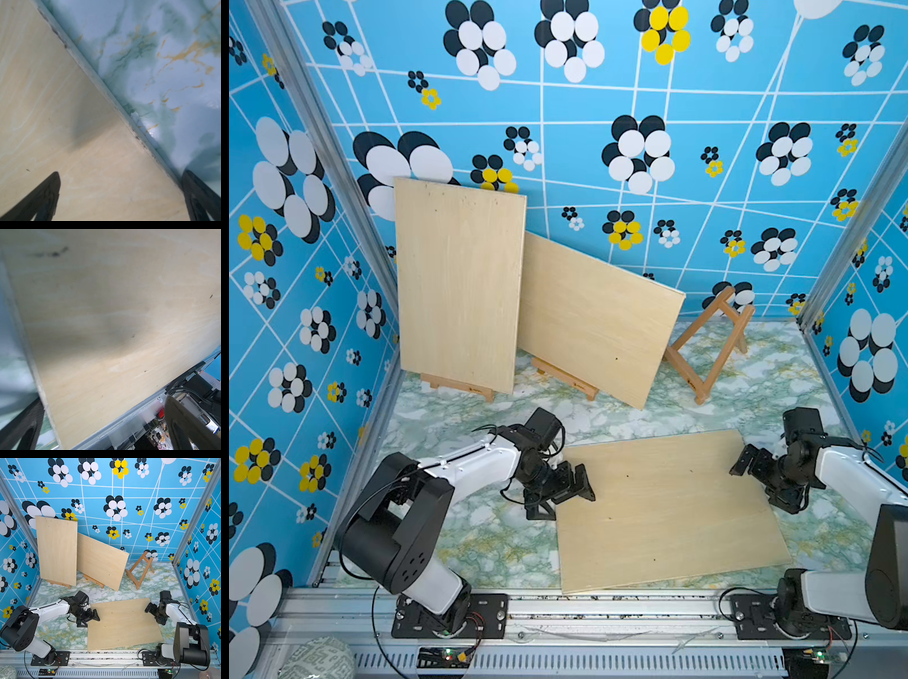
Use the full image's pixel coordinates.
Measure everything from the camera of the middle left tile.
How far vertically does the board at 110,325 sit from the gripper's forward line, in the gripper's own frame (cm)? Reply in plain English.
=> The board at 110,325 is 5.8 cm up.
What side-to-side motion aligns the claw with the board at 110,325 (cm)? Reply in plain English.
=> Roughly 0.5 cm right.
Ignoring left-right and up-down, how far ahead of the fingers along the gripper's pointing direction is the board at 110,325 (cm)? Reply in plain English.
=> Roughly 0.6 cm ahead of the tips.
